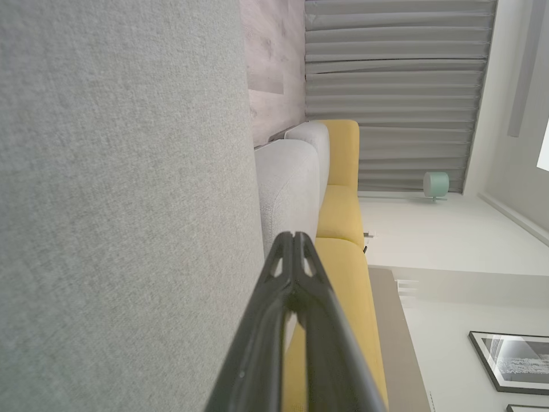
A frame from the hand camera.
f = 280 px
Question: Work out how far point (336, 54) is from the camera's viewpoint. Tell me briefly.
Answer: It's about 3.26 m away.

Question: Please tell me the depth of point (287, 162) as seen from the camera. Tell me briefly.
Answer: Roughly 1.01 m.

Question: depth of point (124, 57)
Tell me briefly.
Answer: Roughly 0.14 m from the viewpoint.

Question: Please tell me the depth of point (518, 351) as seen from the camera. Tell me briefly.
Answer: I'd say 1.47 m.

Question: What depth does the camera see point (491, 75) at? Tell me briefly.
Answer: 2.91 m, roughly.

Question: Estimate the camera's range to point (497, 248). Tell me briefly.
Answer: About 2.11 m from the camera.

